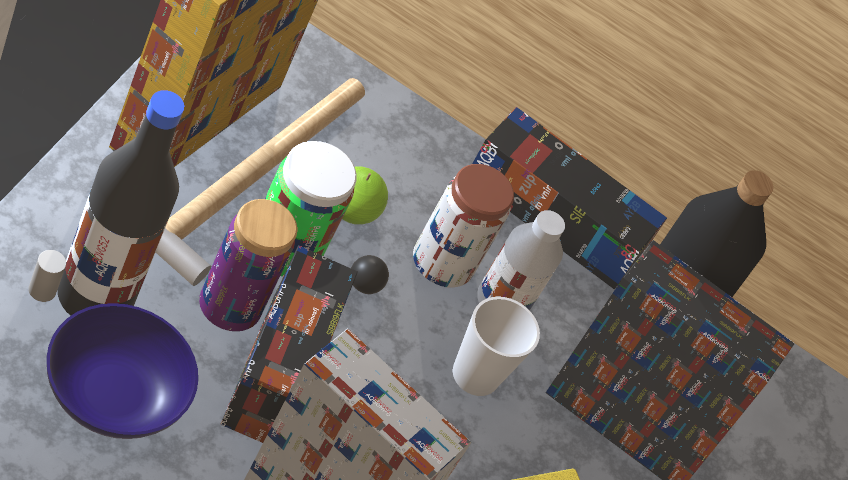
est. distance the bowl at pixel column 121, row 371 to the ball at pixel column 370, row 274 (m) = 0.28
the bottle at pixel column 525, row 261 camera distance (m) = 2.36
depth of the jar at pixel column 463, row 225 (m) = 2.35
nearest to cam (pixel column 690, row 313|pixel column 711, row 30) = pixel column 690, row 313
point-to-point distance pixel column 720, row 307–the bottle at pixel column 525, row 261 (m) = 0.21
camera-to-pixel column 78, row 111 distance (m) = 3.22
